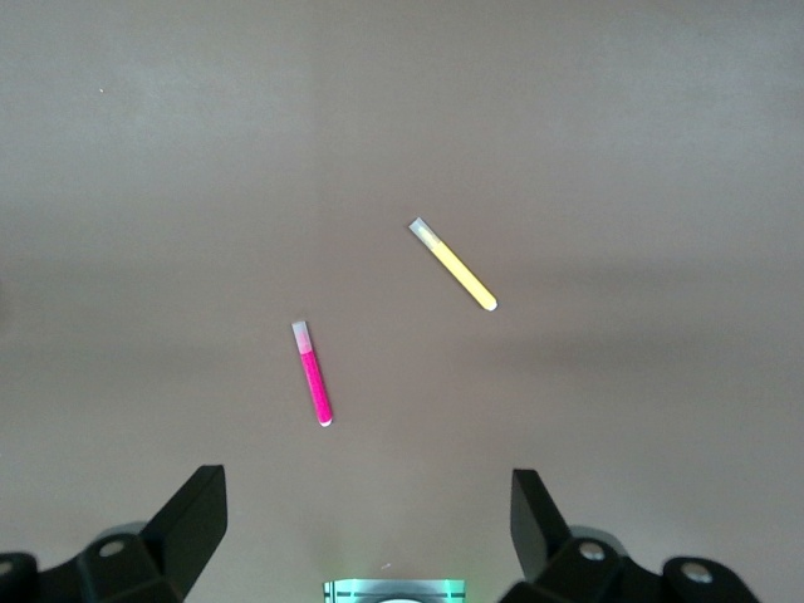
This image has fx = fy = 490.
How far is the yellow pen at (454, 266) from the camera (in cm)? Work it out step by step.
Actual span ≈ 13.3 cm
Edge pixels: (413, 221), (494, 309)
Span in the image = sqrt((494 - 413)^2 + (309 - 221)^2) = 120 px
Depth = focal length * actual span / span in the image = 490 * 13.3 / 120 = 54.3 cm
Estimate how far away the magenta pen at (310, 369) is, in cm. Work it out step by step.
Actual span ≈ 13.4 cm
Edge pixels: (297, 321), (327, 425)
Span in the image = sqrt((327 - 297)^2 + (425 - 321)^2) = 108 px
Depth = focal length * actual span / span in the image = 490 * 13.4 / 108 = 60.8 cm
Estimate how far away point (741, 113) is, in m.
0.49
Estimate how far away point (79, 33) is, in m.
0.47
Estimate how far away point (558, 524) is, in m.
0.12
